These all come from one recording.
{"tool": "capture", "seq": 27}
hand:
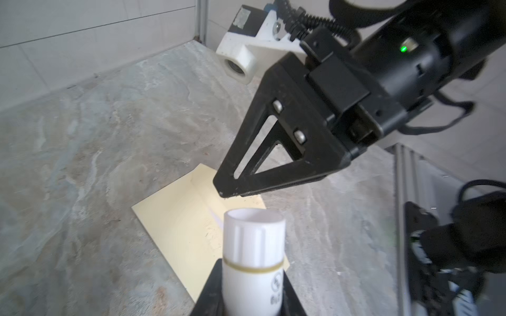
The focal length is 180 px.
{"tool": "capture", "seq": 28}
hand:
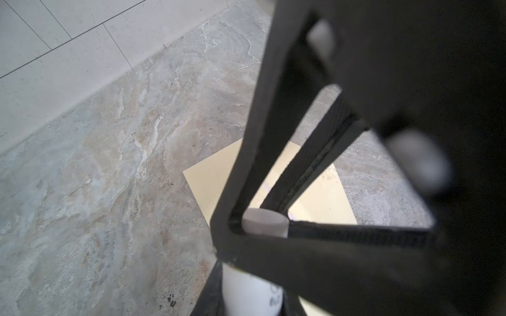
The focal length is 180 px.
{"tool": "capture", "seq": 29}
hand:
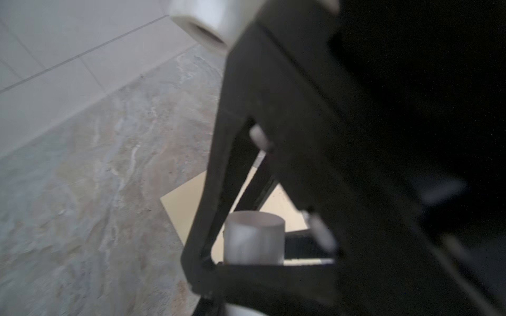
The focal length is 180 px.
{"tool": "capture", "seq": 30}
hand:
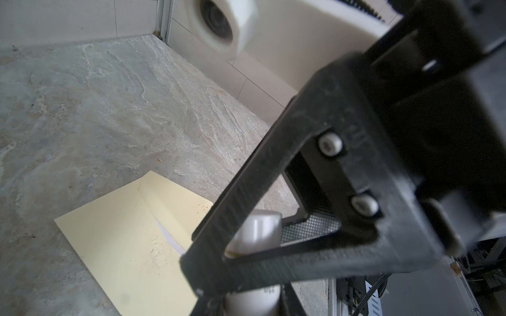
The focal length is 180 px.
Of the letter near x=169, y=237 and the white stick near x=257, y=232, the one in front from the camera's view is the white stick.
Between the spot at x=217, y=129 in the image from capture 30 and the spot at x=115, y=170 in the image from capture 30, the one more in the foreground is the spot at x=115, y=170 in the image from capture 30.
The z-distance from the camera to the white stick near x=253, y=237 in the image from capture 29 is 2.5 inches.
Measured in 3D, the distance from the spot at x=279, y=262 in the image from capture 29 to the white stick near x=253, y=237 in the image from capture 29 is 0.6 inches.
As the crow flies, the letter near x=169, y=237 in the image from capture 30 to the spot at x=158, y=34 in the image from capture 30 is 25.0 inches.
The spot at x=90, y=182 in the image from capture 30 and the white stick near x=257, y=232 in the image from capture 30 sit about 11.8 inches from each other.
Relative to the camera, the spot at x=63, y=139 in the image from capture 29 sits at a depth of 13.3 inches.
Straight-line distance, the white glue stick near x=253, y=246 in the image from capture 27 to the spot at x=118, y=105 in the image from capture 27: 17.1 inches.
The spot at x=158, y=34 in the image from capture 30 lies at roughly 23.4 inches from the camera.
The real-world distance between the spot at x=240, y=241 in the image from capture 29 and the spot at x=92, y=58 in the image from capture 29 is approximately 20.0 inches.
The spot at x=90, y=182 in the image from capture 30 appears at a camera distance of 10.3 inches.
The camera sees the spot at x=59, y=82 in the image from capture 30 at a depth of 12.7 inches.
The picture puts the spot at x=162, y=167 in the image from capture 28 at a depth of 10.5 inches.
